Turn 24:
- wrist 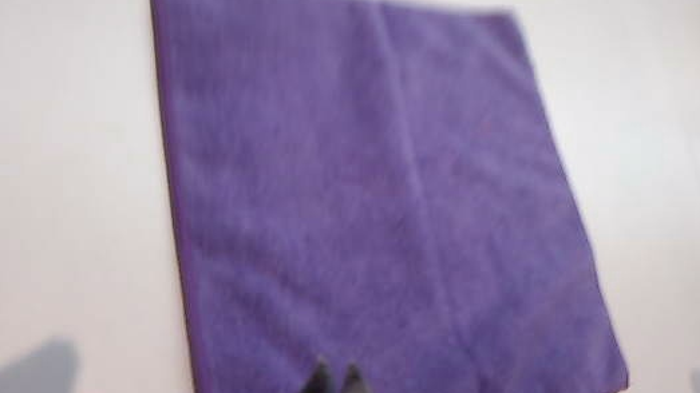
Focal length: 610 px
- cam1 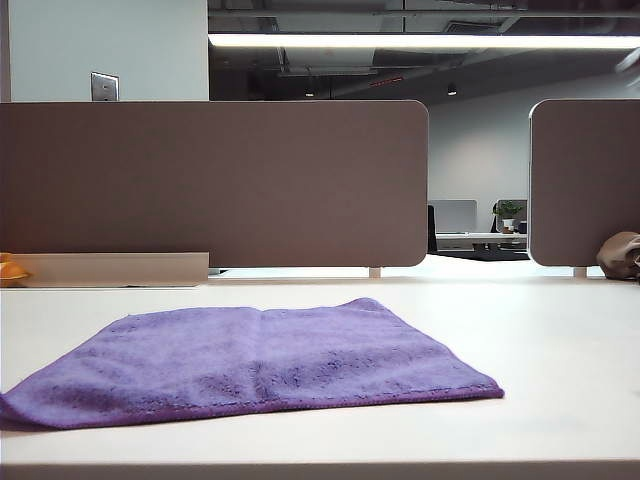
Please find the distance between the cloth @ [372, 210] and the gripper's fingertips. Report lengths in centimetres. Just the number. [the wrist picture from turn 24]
24.9
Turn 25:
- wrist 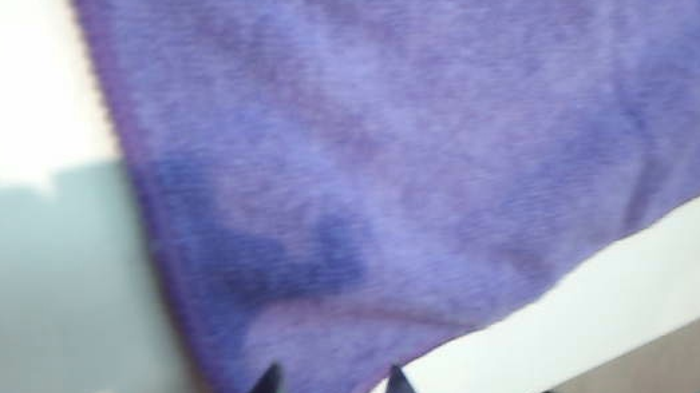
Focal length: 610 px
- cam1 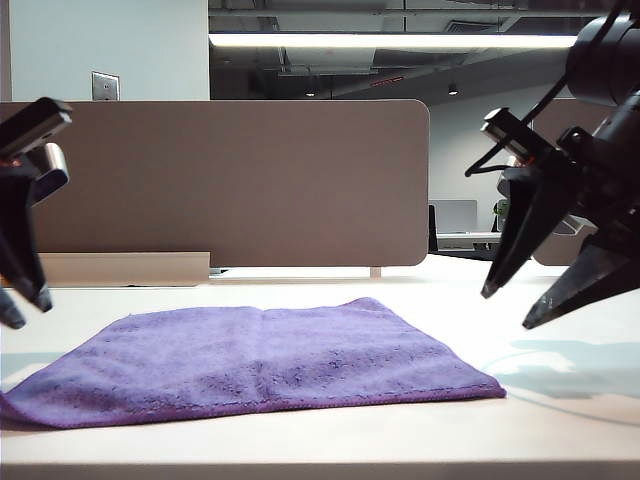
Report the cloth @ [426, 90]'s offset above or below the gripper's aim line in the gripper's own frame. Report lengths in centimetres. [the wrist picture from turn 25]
1.5 up
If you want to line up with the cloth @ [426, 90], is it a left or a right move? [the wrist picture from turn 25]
right
